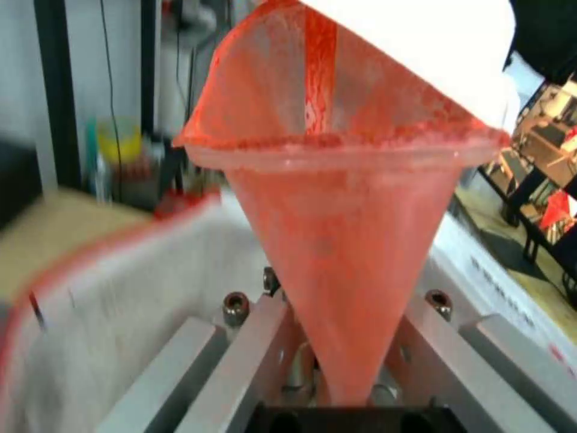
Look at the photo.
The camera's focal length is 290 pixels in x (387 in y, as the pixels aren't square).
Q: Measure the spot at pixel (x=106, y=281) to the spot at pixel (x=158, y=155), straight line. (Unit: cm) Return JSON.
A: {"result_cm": 92.0}
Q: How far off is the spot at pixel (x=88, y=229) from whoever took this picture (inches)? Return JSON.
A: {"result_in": 22.8}
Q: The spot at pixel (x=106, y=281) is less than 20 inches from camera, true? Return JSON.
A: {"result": true}
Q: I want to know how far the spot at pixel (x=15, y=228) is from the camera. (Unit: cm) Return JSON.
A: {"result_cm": 54.4}
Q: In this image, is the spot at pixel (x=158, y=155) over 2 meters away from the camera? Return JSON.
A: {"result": false}
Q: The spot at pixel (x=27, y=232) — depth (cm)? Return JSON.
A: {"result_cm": 54.2}
